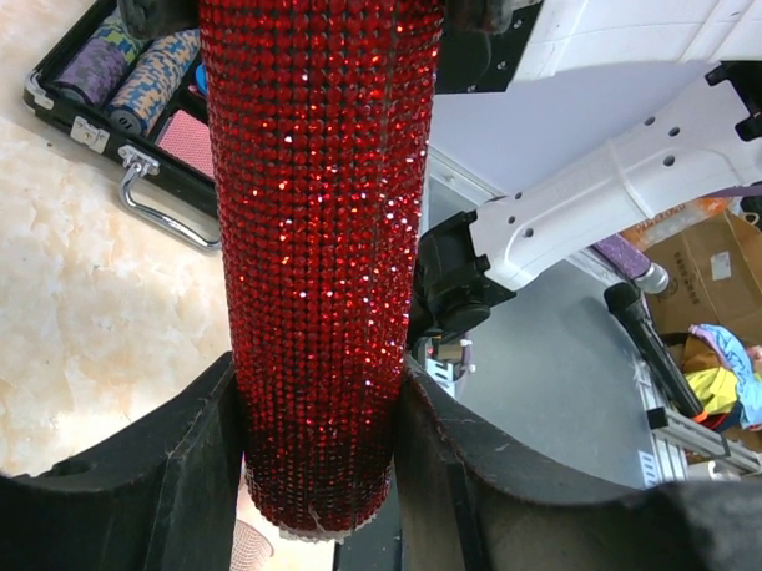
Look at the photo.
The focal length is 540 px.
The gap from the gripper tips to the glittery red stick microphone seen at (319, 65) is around 3.6 inches.
